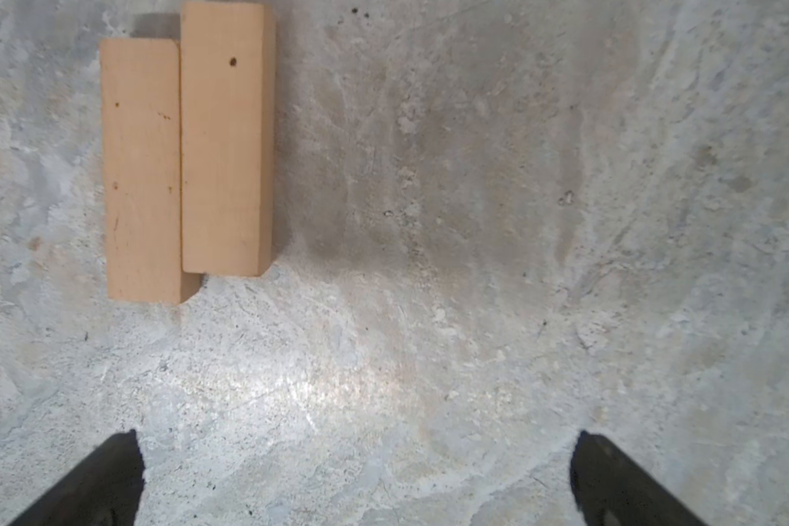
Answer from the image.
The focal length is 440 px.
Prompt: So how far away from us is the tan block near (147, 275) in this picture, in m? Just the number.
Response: 0.138

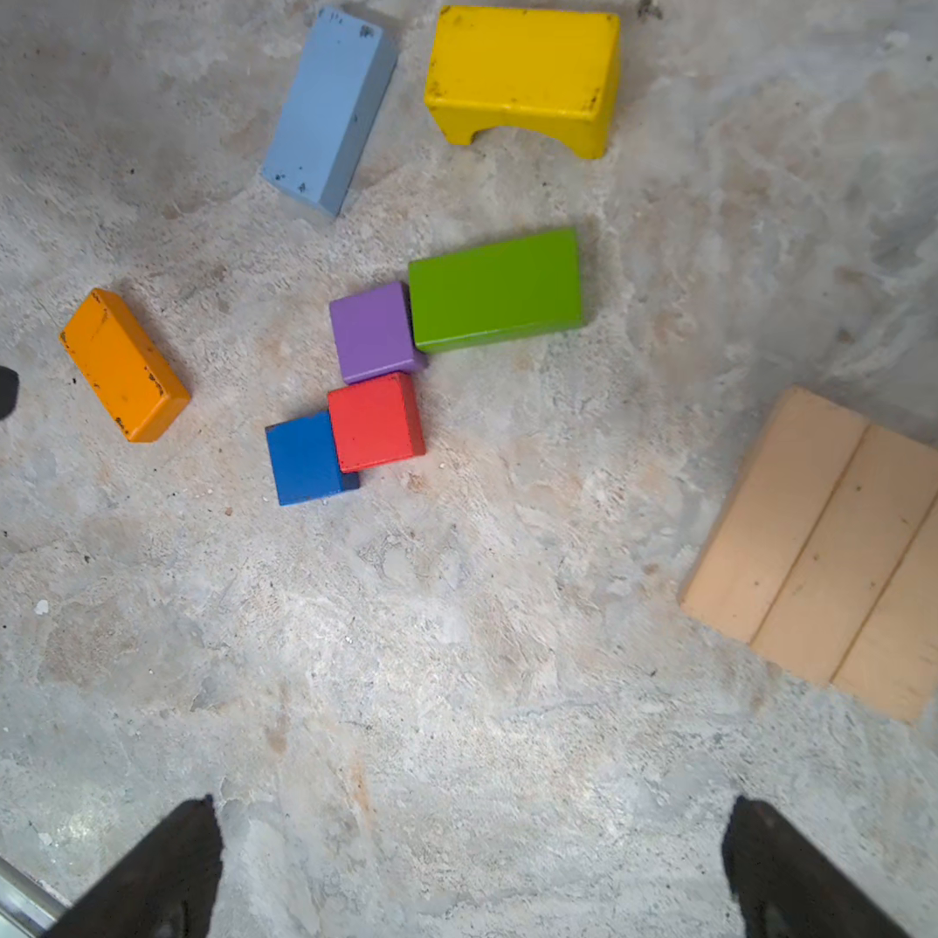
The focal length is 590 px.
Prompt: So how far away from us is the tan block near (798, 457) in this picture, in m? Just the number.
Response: 0.183

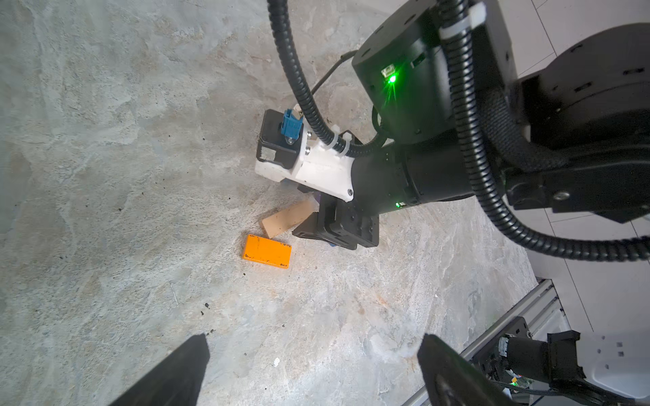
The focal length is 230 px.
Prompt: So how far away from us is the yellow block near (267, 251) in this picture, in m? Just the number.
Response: 0.282

